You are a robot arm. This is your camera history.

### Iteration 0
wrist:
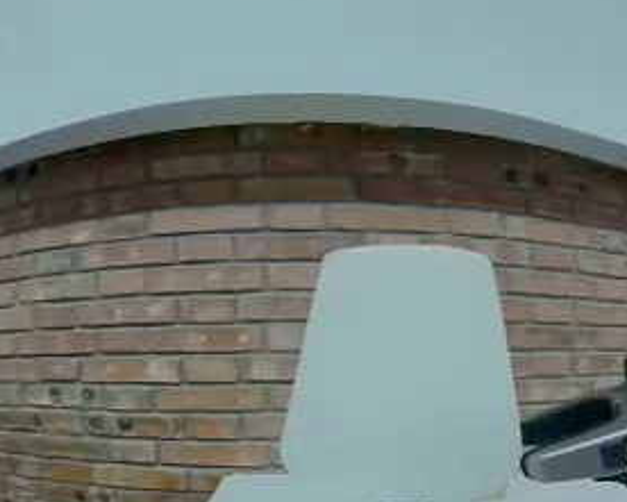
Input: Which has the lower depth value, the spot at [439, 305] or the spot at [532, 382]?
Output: the spot at [439, 305]
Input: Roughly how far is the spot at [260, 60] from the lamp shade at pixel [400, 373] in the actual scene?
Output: 58.7 centimeters
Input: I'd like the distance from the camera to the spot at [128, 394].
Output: 62.4 centimeters
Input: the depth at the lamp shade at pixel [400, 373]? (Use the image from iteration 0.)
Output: 19.6 centimeters
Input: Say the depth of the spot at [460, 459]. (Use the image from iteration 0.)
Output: 17.1 centimeters

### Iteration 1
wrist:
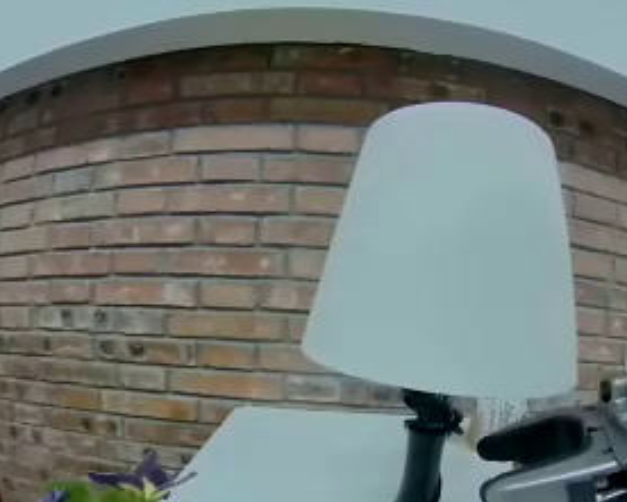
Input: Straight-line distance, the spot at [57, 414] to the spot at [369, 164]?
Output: 87.4 centimeters
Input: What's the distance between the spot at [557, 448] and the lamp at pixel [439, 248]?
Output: 21.8 centimeters
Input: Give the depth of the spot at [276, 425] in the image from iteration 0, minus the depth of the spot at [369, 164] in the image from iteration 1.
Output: 37.5 centimeters
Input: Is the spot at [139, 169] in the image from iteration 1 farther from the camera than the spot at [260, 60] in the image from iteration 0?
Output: yep

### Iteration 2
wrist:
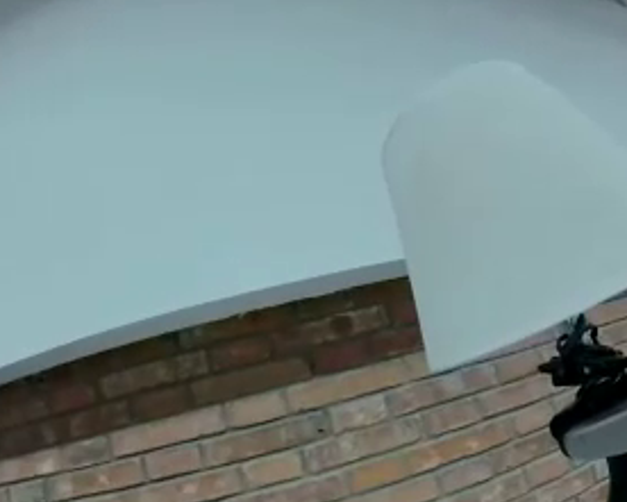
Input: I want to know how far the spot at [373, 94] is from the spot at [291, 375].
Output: 60.5 centimeters
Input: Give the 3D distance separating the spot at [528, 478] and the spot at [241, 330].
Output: 66.1 centimeters
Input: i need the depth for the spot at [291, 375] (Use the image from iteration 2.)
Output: 60.8 centimeters
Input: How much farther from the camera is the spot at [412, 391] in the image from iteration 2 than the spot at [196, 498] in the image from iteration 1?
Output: 28.1 centimeters
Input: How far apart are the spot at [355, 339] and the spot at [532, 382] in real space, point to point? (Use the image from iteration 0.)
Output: 61.7 centimeters
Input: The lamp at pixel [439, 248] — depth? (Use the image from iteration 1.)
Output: 18.1 centimeters
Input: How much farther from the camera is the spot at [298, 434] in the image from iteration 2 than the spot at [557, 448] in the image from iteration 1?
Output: 34.0 centimeters
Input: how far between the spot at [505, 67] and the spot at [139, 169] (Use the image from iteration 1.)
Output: 74.5 centimeters
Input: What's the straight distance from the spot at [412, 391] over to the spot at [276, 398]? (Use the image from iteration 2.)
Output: 26.3 centimeters
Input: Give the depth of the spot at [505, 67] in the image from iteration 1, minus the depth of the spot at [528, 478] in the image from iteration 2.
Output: 13.7 centimeters
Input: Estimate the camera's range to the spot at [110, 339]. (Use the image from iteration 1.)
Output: 65.6 centimeters
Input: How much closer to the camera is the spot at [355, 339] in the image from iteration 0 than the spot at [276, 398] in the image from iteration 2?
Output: 37.3 centimeters
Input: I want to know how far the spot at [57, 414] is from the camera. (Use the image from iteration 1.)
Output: 65.4 centimeters
